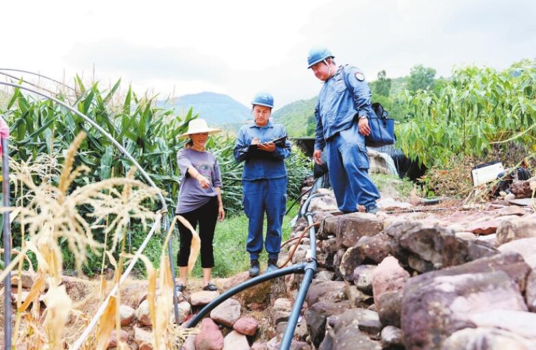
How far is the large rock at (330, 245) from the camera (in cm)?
282.6
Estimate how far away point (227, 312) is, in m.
3.426
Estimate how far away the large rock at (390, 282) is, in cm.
159.9
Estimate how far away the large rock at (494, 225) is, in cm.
197.2
